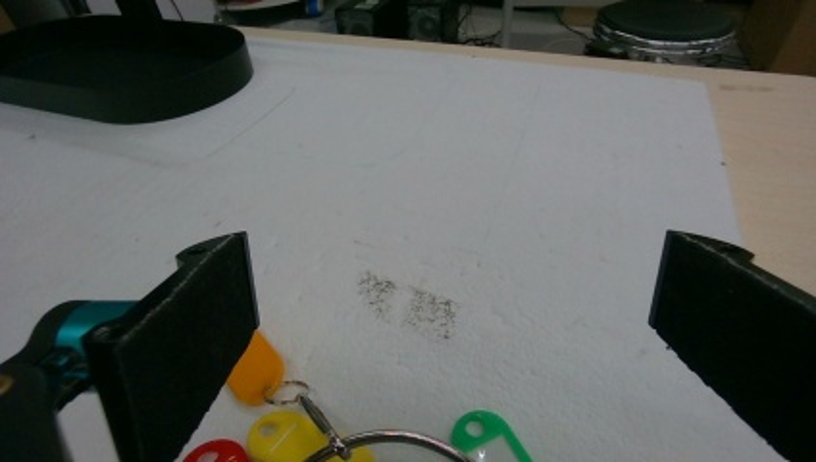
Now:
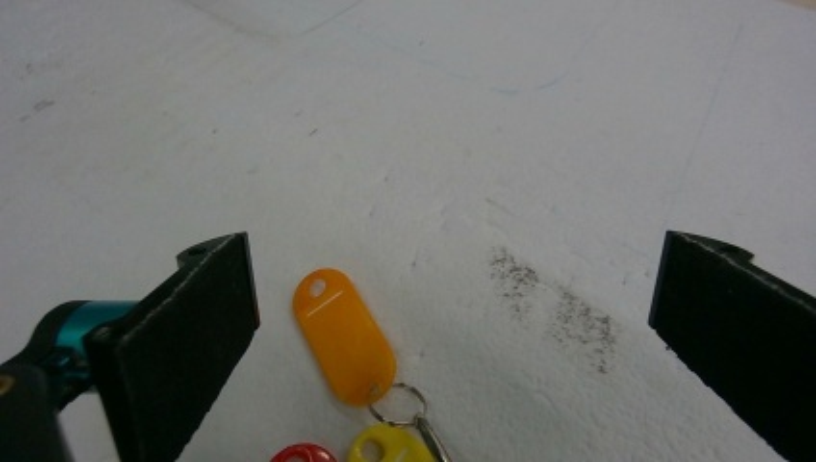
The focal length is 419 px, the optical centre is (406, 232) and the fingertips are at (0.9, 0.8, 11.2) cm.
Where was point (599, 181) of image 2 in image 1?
[439, 211]
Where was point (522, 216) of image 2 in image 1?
[381, 247]
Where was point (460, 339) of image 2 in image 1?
[337, 340]
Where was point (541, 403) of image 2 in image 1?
[402, 370]
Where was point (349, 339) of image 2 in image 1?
[247, 358]
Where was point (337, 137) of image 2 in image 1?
[237, 223]
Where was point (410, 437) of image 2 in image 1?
[298, 415]
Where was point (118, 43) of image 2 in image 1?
[54, 193]
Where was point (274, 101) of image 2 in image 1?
[185, 208]
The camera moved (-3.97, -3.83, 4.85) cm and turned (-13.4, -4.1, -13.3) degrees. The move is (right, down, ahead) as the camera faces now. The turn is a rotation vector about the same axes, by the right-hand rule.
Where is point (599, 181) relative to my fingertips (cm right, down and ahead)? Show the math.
Same point in image 1: (439, 211)
Lens distortion: small
Corrected for the turn = (439, 211) rotated by (13.4, 4.1, 13.3) degrees = (487, 122)
Parallax in x = 487 - 599 = -112 px
Pixels from centre = 487 - 406 = 81 px
Depth = (focal length * move right - pixels from centre * move ahead) / parallax = (419 * (-3.97) - 81 * 4.85) / (-112) = (-1663.43 - 392.85) / (-112) = -2056.28 / (-112) = 18.4 cm
Right of the camera = (x - centre x) * depth / focal length = (599 - 406) * 18.4 / 419 = 8.5 cm
Down from the camera = (y - centre y) * depth / focal length = (181 - 232) * 18.4 / 419 = -2.2 cm
From the fingertips = (right, down, depth) - fingertips = (8.5, -2.2, 18.4) - (0.9, 0.8, 11.2) = (7.6, -3.0, 7.2) cm
Would closing now pinch that exact spot? no
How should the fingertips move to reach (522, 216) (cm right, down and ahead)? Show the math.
Same point in image 1: (381, 247)
Lens distortion: small
Corrected for the turn = (381, 247) rotated by (13.4, 4.1, 13.3) degrees = (419, 146)
Parallax in x = 419 - 522 = -103 px
Pixels from centre = 419 - 406 = 13 px
Depth = (focal length * move right - pixels from centre * move ahead) / parallax = (419 * (-3.97) - 13 * 4.85) / (-103) = (-1663.43 - 63.05) / (-103) = -1726.48 / (-103) = 16.8 cm
Right of the camera = (x - centre x) * depth / focal length = (522 - 406) * 16.8 / 419 = 4.7 cm
Down from the camera = (y - centre y) * depth / focal length = (216 - 232) * 16.8 / 419 = -0.6 cm
From the fingertips = (right, down, depth) - fingertips = (4.7, -0.6, 16.8) - (0.9, 0.8, 11.2) = (3.8, -1.4, 5.6) cm
Would closing now pinch that exact spot? no
